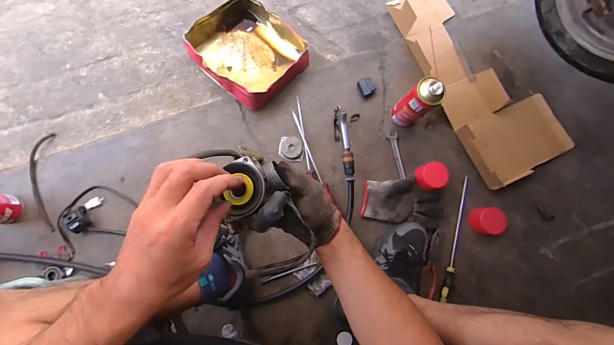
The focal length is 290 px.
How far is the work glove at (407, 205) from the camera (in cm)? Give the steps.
Opposite edges: (364, 200), (443, 210)
Real size ≈ 19.5 cm
Apparent size = sqrt((443 - 364)^2 + (210 - 200)^2) = 80 px
Distance = focal length * real size / apparent size = 290 * 19.5 / 80 = 70.7 cm
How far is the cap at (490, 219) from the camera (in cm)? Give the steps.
Opposite edges: (468, 221), (507, 221)
Real size ≈ 9.6 cm
Apparent size = 507 - 468 = 39 px
Distance = focal length * real size / apparent size = 290 * 9.6 / 39 = 71.4 cm
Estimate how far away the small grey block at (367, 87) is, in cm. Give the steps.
Opposite edges: (362, 78), (370, 95)
Real size ≈ 5.0 cm
Apparent size = sqrt((370 - 362)^2 + (95 - 78)^2) = 19 px
Distance = focal length * real size / apparent size = 290 * 5.0 / 19 = 76.3 cm
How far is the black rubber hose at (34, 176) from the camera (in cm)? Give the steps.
Opposite edges: (52, 132), (51, 231)
Real size ≈ 22.9 cm
Apparent size = sqrt((52 - 51)^2 + (231 - 132)^2) = 99 px
Distance = focal length * real size / apparent size = 290 * 22.9 / 99 = 67.1 cm
